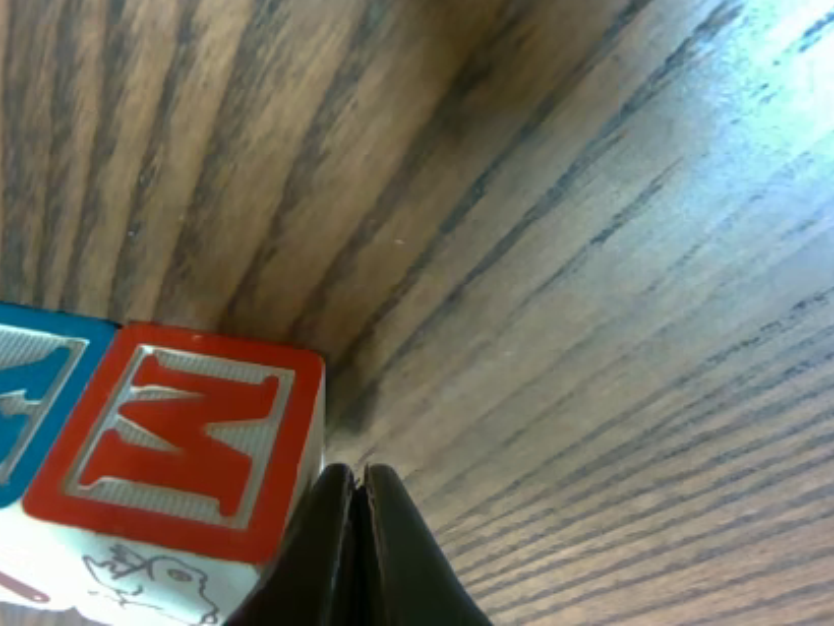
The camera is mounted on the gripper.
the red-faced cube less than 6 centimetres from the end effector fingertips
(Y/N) Y
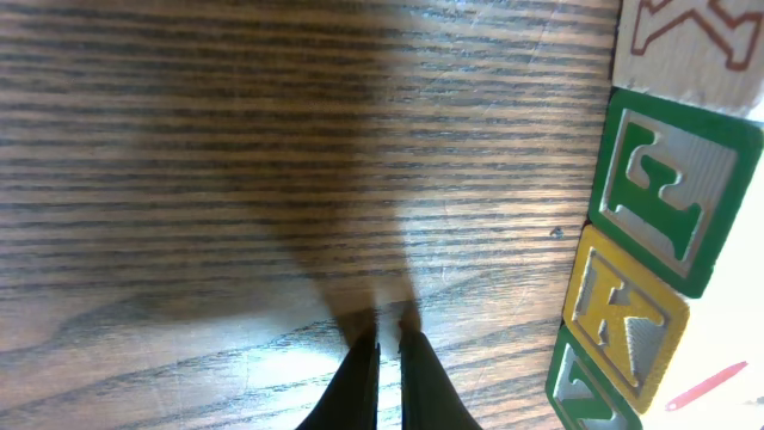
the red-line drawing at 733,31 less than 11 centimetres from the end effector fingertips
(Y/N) Y
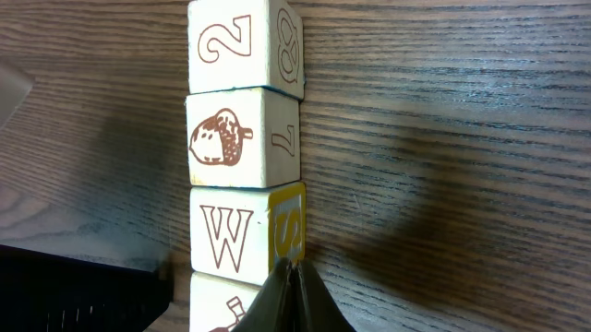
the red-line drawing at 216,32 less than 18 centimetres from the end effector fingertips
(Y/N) Y
